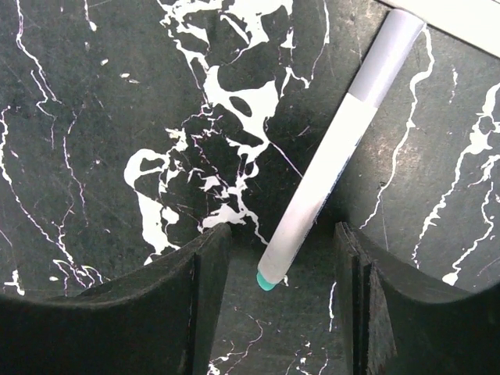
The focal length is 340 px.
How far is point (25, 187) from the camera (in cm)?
14.3
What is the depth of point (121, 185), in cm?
14.2
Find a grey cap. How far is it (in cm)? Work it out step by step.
Pixel: (402, 26)
Edges: (370, 48), (401, 65)
Size in pixels = sqrt((401 - 370)^2 + (65 - 48)^2) = 35 px
Actual size: about 1.2 cm
Depth = focal length * actual size / size in pixels = 340 * 1.2 / 35 = 11.7 cm
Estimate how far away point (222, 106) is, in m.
0.127
